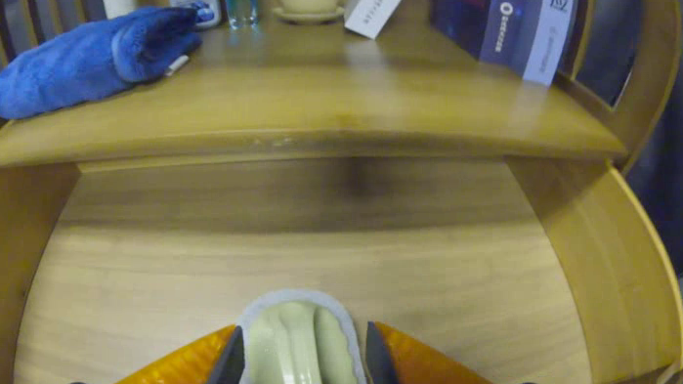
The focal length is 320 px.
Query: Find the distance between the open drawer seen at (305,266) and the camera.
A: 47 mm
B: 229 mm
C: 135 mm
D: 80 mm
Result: B
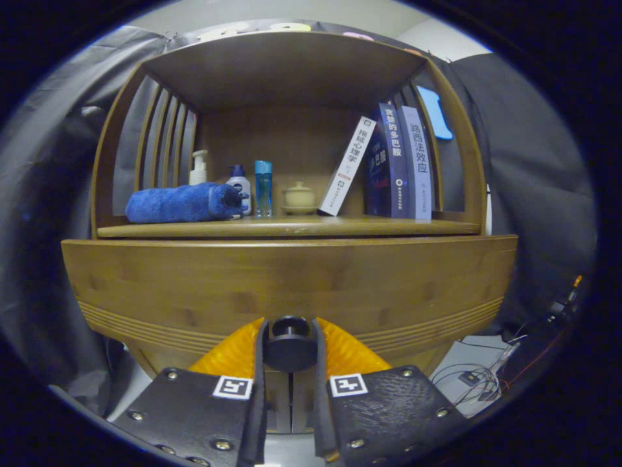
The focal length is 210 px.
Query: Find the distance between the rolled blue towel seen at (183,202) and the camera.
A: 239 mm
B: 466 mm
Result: A
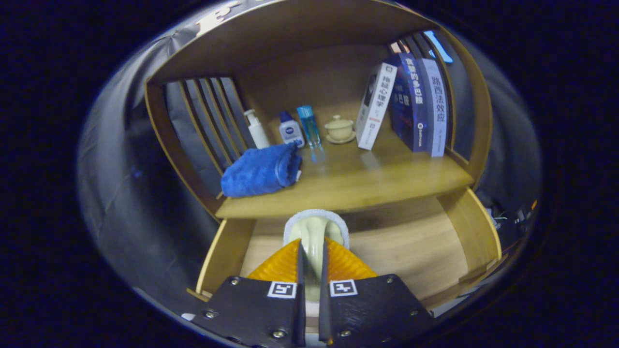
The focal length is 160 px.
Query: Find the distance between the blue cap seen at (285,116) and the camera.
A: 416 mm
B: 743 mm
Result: A
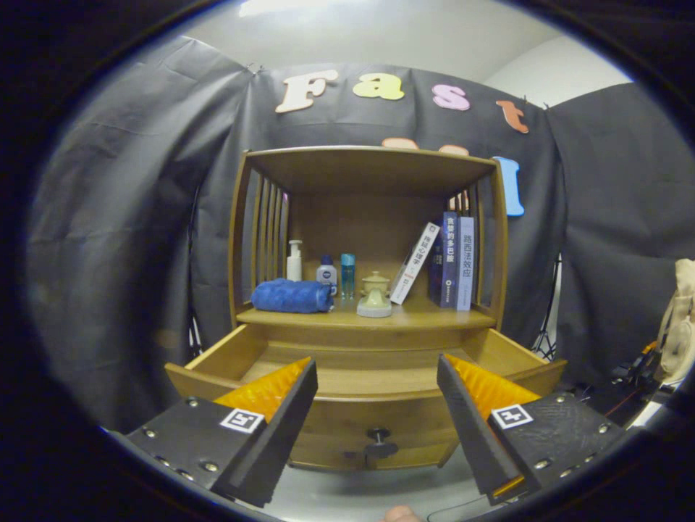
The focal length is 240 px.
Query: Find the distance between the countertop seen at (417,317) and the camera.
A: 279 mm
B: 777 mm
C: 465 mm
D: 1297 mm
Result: C
